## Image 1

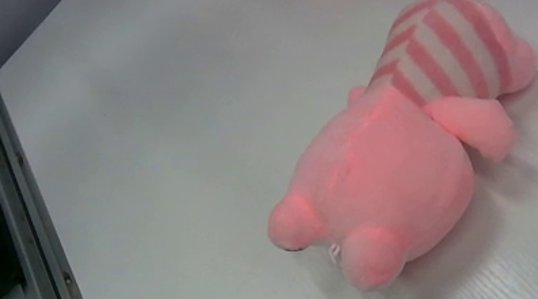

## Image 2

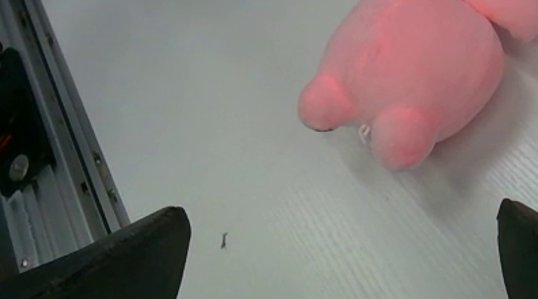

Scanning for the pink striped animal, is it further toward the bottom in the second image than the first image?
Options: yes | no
no

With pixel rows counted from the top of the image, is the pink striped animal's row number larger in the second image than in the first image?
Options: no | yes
no

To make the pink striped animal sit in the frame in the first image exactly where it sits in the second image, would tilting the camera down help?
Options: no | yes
yes

